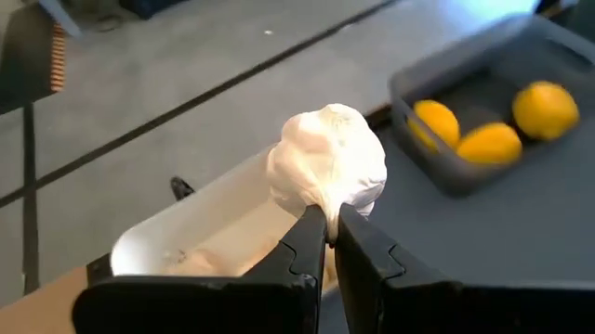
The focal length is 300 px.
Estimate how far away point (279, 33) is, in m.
1.92
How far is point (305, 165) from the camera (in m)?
0.11
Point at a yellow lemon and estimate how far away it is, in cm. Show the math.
Pixel: (544, 106)
Edges: (528, 87), (561, 135)
Apparent size = sqrt((561 - 528)**2 + (135 - 87)**2) = 58 px
Actual size ~ 6.1 cm
Distance from the camera = focal length * actual size / apparent size = 300 * 6.1 / 58 = 31.6 cm
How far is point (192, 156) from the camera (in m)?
1.52
